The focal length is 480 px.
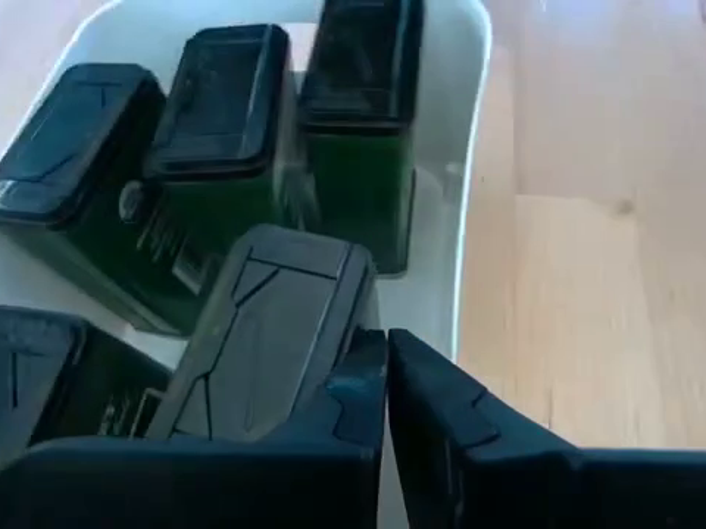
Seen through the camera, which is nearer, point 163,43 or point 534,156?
point 163,43

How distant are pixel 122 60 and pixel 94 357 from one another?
0.117 meters

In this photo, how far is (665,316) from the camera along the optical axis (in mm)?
174

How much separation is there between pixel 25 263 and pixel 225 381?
0.087 metres

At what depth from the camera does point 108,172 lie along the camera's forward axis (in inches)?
5.02

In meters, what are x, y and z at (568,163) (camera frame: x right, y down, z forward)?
(0.094, -0.044, 0.211)

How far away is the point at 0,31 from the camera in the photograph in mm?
309

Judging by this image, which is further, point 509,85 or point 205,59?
point 509,85

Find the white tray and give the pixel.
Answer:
(441, 165)

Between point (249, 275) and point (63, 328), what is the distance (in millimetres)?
41

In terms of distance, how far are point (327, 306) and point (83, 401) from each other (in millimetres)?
57

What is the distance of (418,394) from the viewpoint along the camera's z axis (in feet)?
0.242

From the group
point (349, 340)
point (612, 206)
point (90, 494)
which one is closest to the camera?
point (90, 494)

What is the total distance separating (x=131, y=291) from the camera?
146 millimetres

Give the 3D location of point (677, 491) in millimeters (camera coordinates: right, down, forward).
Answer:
(24, 17, 35)

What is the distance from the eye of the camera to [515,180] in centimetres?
21.0

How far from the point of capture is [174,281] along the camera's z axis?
15.5 centimetres

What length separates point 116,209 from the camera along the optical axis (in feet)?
0.431
